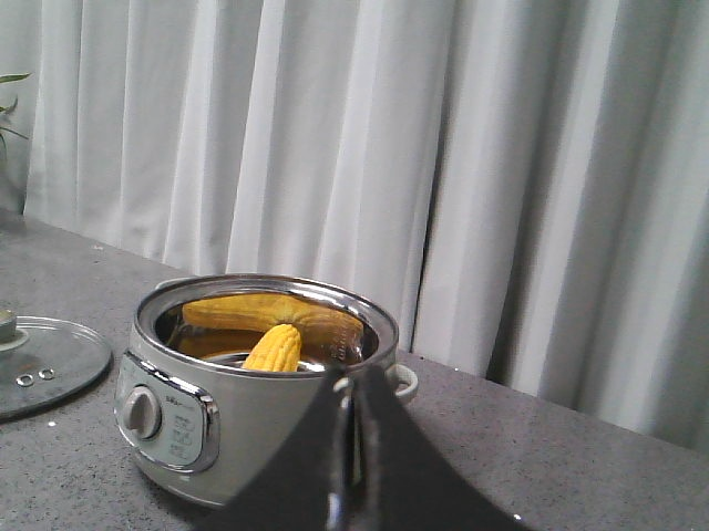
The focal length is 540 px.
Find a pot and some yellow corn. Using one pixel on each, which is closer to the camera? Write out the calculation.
Pot: pixel (255, 414), depth: about 38.5 cm
Yellow corn: pixel (274, 347), depth: about 50.1 cm
Comparison: 38.5 < 50.1
Closer to the camera: pot
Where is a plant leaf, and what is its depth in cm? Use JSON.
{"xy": [12, 77], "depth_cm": 116.4}
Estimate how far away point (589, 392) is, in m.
0.725
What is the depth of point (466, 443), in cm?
59.0
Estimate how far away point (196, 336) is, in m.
0.535
